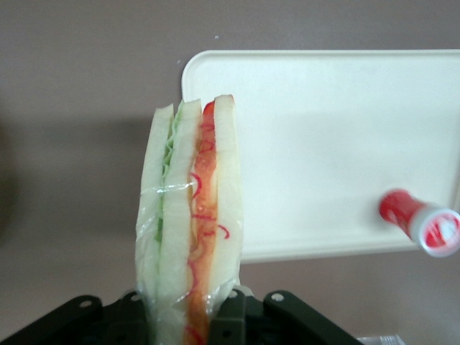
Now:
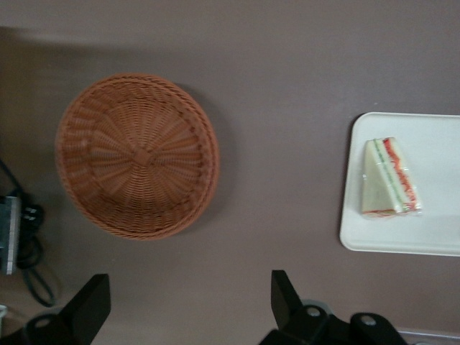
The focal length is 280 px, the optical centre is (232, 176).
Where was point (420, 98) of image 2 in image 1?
[282, 25]
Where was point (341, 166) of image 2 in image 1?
hidden
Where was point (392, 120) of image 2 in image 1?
[243, 62]
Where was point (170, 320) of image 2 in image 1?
out of view
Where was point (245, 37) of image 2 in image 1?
out of view
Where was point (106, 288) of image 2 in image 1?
on the gripper
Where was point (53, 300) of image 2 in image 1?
out of view
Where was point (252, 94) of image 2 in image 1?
out of view
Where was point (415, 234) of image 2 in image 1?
[295, 228]
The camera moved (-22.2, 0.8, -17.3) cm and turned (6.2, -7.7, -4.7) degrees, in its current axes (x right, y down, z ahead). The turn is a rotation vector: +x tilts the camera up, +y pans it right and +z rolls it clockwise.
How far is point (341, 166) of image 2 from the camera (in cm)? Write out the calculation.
Match in image 1: hidden, so can't triangulate
Depth by eye ≈ 51.9 cm
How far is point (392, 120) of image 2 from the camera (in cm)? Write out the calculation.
Match in image 1: (243, 62)
Lens distortion: small
With the camera's turn undone = (243, 62) rotated by (-6.2, 7.7, 4.7) degrees = (288, 97)
Disparity in x = 288 - 392 = -104 px
Pixels from centre = 288 - 232 = 56 px
Depth = (focal length * move right - pixels from centre * move ahead) / disparity = (280 * (-22.2) - 56 * (-17.3)) / (-104) = (-6216 - (-968.8)) / (-104) = -5247.2 / (-104) = 50.5 cm
